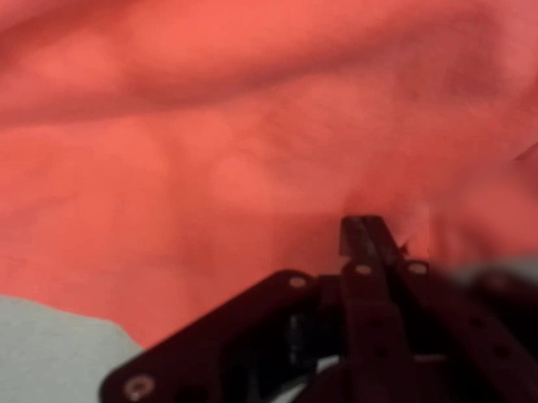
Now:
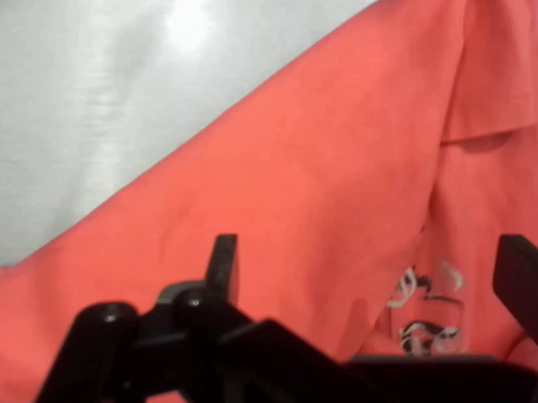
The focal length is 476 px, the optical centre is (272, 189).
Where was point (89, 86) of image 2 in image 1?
out of view
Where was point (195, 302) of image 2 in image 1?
on the gripper
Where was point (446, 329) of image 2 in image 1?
out of view
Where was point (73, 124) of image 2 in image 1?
out of view
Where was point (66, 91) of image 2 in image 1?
out of view
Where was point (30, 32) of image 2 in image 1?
out of view
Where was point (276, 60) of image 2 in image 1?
out of view
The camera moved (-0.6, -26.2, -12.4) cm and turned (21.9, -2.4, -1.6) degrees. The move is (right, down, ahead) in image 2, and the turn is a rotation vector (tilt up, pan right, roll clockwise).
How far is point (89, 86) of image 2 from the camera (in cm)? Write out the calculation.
Same point in image 1: out of view, so can't triangulate
Depth by eye ~ 29.5 cm
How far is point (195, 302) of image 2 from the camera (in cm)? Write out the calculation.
Same point in image 1: it moves with the camera, so can't triangulate
Depth by eye ~ 11.3 cm
